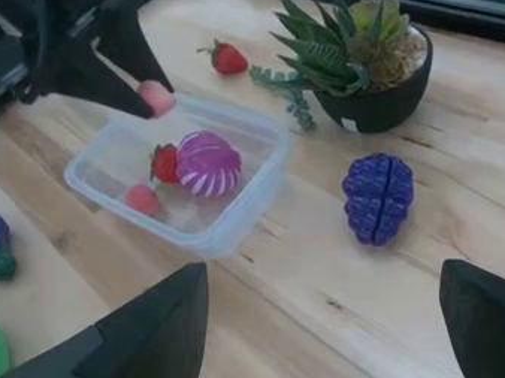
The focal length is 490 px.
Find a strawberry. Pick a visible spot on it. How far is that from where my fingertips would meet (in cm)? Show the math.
Where the fingertips would meet: pixel (327, 277), depth ≈ 10.9 cm
Strawberry: pixel (162, 165), depth ≈ 40.9 cm
Forward = object depth - fingertip depth = 40.9 - 10.9 = 30.0 cm
Right of the fingertips ≈ -11.0 cm
Down from the fingertips ≈ -4.4 cm
Straight-line distance = sqrt(forward^2 + right^2 + down^2) = sqrt(30.0^2 + (-11.0)^2 + (-4.4)^2) = 32.3 cm
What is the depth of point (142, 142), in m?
0.489
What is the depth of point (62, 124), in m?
0.546
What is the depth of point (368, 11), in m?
0.399
